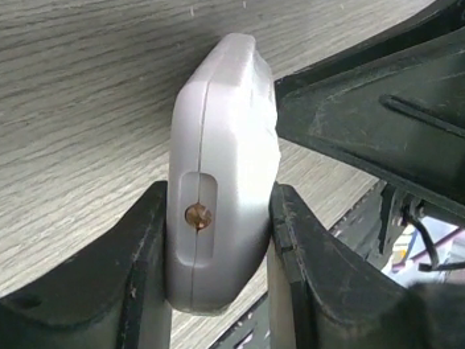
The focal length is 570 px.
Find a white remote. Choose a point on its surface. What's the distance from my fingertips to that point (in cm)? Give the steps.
Where the fingertips would meet: at (213, 192), depth ≈ 14.9 cm
White remote: at (223, 116), depth ≈ 10.5 cm
Ahead = object depth - fingertip depth = 10.5 - 14.9 = -4.4 cm
Right of the fingertips ≈ 0.3 cm
Down from the fingertips ≈ -1.9 cm
Distance = √(ahead² + right² + down²) = √((-4.4)² + 0.3² + (-1.9)²) = 4.8 cm
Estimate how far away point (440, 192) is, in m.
0.18
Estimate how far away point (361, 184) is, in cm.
43.3
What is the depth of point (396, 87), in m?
0.18
